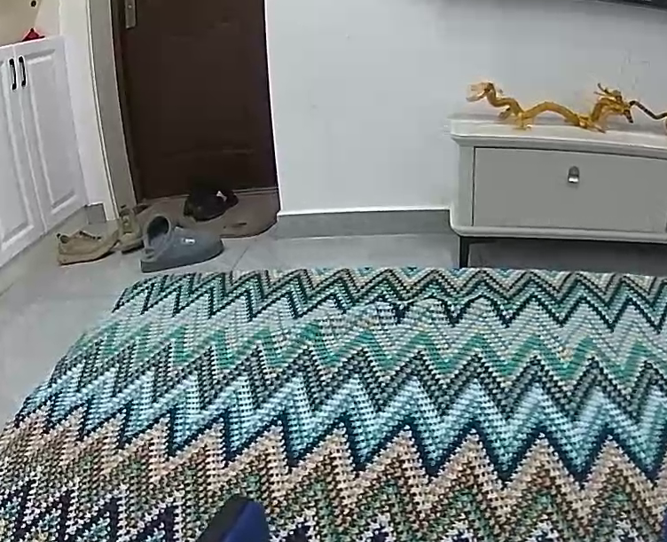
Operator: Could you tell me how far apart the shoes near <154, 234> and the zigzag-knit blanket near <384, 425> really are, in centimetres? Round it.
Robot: 189 centimetres
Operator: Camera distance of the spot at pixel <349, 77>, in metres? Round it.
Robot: 1.69 metres
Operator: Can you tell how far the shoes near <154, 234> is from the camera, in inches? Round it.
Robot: 81 inches
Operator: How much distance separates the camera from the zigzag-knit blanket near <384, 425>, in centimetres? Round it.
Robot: 33 centimetres
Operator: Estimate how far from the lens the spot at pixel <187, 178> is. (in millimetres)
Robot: 2608 millimetres
